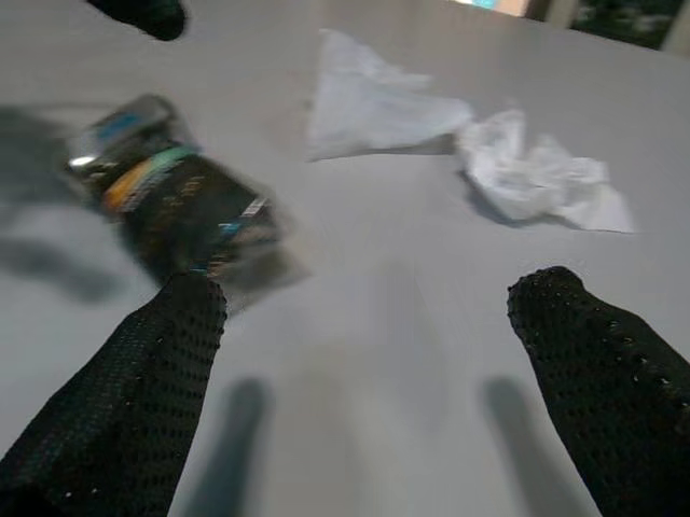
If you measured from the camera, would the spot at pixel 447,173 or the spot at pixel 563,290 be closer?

The spot at pixel 563,290.

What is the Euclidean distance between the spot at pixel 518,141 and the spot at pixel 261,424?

7.0 inches.

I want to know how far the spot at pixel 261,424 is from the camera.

4.7 inches.

